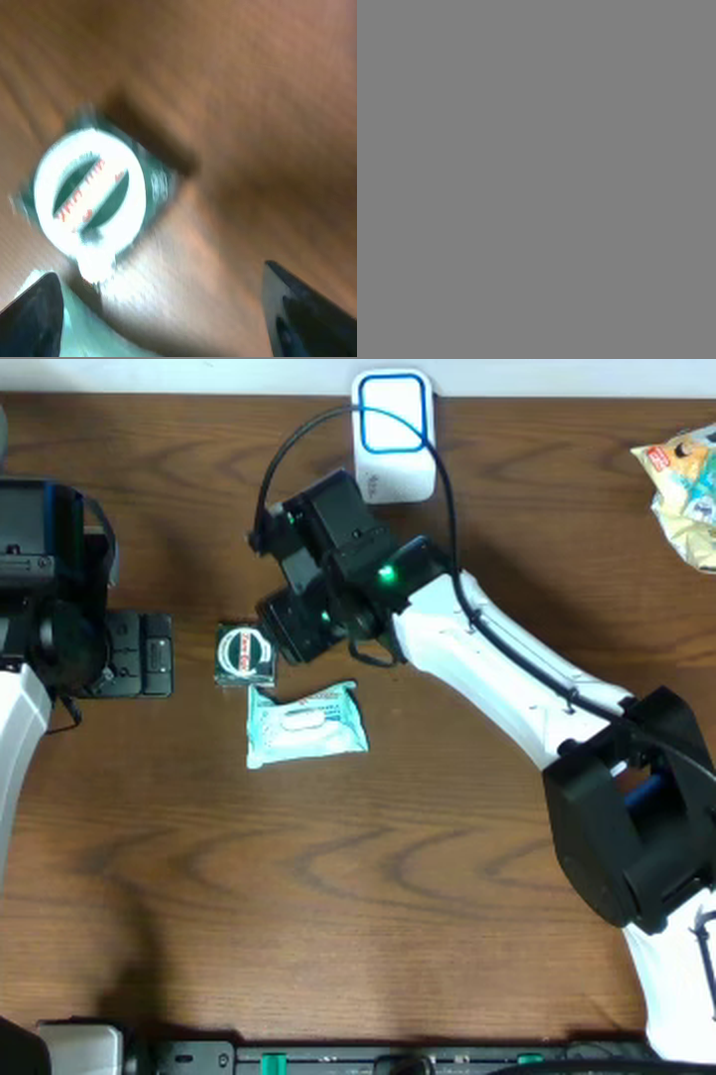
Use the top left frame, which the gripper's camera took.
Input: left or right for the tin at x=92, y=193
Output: The answer is left.
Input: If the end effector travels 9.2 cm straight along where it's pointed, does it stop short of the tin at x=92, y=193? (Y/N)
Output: N
